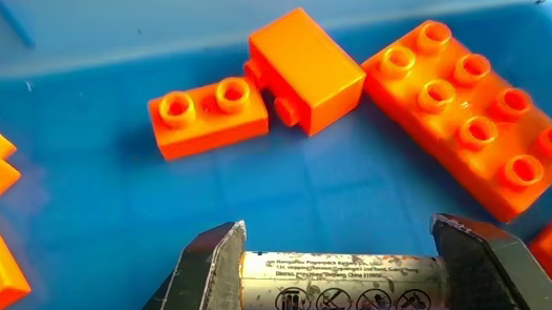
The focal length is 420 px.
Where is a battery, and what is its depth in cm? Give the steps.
Location: (344, 286)
Edges: (241, 282), (447, 286)
Apparent span = √((447 - 241)² + (286 - 282)²) = 206 px
Actual span ≈ 4.6 cm
Distance = focal length · actual span / apparent span = 420 · 4.6 / 206 = 9.4 cm
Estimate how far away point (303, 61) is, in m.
0.110
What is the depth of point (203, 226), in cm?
10.6
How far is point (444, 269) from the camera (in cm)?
9.5
